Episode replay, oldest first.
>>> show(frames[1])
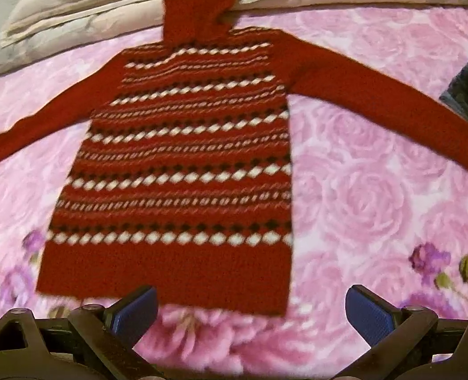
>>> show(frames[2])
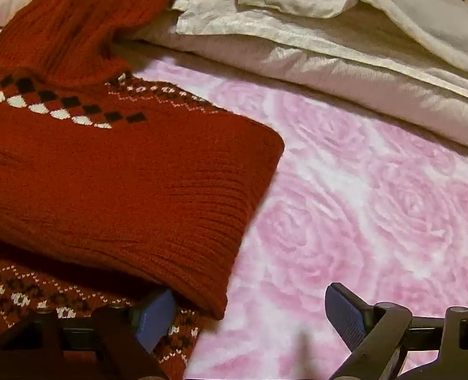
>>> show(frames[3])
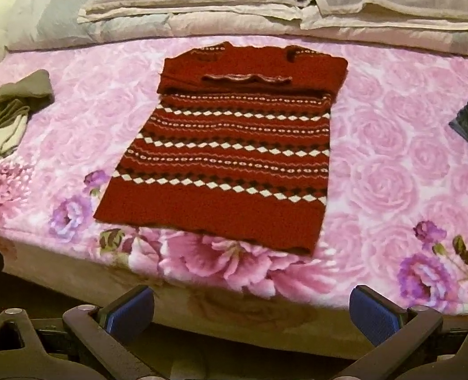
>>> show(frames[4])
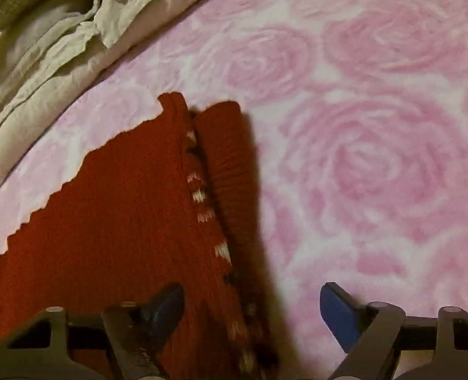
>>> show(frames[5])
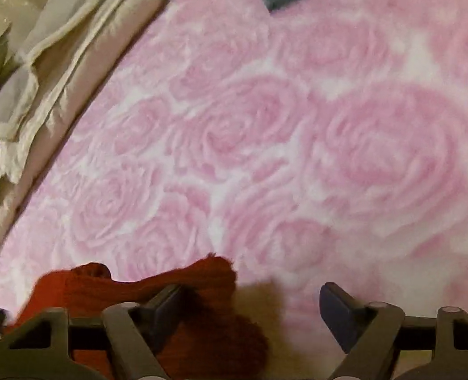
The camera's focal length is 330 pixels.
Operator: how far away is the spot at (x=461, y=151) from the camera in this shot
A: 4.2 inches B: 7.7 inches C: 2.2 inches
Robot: B
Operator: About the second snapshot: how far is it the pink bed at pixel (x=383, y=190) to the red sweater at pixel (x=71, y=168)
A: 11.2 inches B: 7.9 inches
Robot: A
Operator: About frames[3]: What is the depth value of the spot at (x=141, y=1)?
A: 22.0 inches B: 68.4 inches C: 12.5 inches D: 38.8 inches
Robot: D
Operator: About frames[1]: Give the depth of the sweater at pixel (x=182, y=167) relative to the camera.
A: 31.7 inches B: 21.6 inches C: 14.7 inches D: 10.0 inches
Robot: B
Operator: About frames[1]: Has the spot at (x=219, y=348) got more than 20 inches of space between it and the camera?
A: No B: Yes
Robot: A
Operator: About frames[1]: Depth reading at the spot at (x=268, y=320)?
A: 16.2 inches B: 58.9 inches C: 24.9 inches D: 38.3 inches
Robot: A
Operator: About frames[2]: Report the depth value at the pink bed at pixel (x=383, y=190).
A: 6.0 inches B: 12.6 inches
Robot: B
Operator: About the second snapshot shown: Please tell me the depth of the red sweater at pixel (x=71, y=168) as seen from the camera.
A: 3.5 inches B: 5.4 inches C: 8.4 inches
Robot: C
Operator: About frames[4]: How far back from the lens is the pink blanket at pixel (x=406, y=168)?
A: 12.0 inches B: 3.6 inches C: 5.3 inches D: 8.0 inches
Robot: D
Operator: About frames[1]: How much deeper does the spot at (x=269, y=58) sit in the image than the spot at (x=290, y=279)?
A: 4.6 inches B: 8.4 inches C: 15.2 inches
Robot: B
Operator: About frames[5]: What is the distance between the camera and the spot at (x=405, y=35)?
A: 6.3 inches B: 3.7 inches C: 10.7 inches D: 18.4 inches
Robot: C
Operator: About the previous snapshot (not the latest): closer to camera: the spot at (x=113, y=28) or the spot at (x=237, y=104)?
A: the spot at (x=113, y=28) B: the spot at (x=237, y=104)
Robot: B
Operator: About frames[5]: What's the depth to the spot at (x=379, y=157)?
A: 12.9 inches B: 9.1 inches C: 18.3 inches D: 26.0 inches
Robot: B
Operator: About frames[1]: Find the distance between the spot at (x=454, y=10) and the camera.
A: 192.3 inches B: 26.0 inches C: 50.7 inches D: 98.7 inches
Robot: B
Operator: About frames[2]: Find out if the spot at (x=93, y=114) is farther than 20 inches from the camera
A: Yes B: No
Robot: B
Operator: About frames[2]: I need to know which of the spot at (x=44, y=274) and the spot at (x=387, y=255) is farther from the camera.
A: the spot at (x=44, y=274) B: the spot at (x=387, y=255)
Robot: B
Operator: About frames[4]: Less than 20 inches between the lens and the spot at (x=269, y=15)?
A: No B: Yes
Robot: B
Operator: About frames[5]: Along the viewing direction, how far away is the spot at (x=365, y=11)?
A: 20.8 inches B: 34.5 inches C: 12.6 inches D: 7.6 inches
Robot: C
